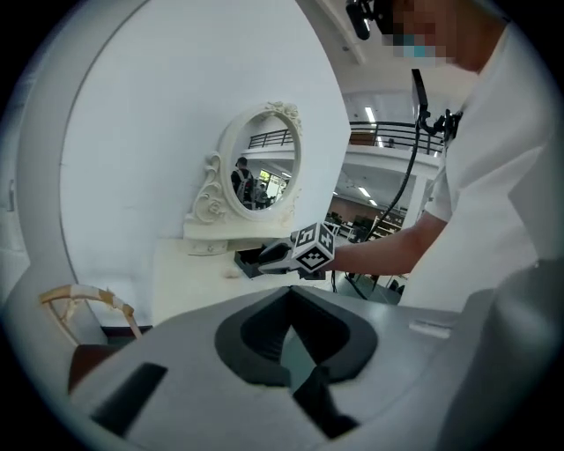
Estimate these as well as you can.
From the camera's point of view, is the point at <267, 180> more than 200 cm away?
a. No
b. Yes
a
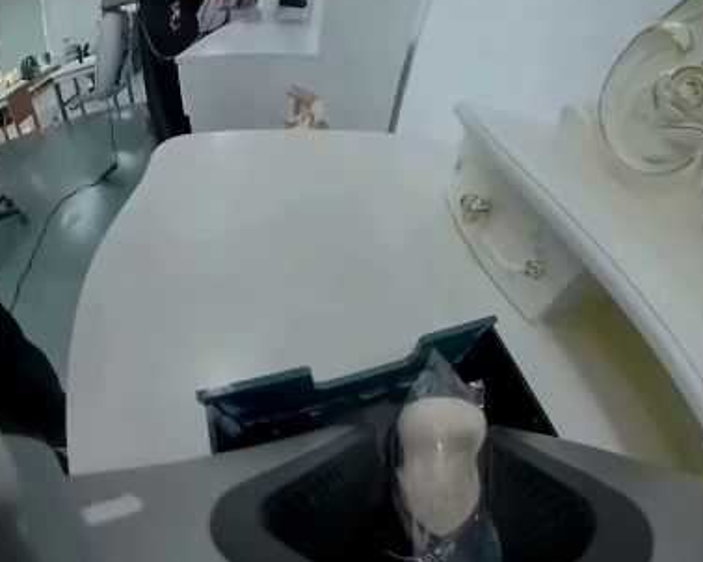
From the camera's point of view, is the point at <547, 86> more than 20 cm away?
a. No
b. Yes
b
